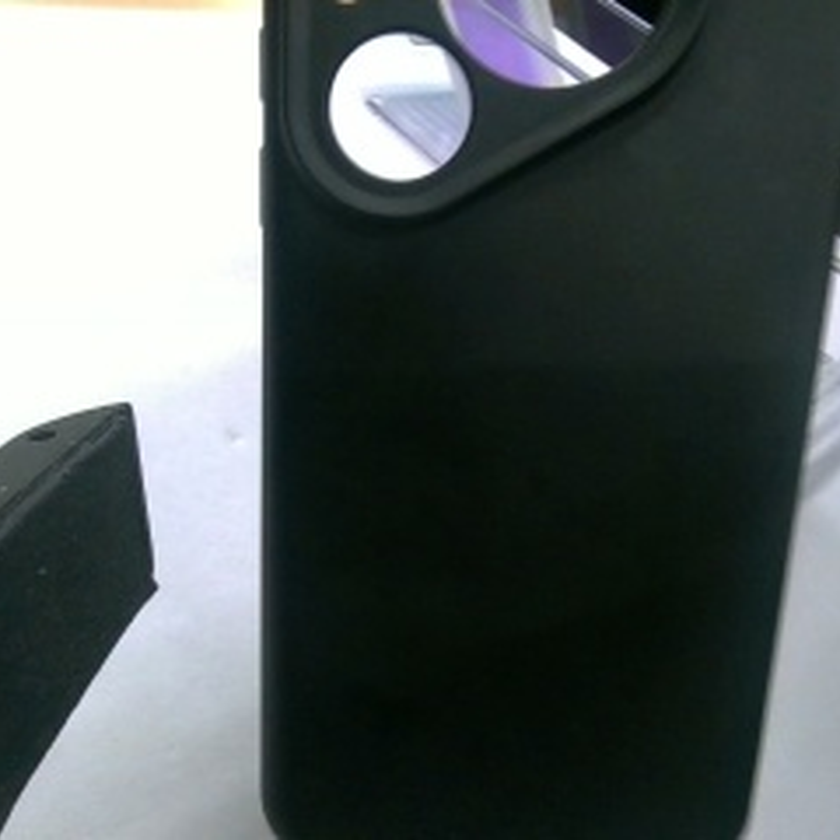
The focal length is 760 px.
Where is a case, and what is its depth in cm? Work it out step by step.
Pixel: (540, 474)
Edge pixels: (264, 420), (806, 420)
Size in pixels = 806 - 264 = 542 px
Physical size ≈ 7.1 cm
Distance = focal length * physical size / size in pixels = 760 * 7.1 / 542 = 10.0 cm
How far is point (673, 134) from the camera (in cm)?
9.2
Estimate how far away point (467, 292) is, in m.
0.095
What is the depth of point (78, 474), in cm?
7.8
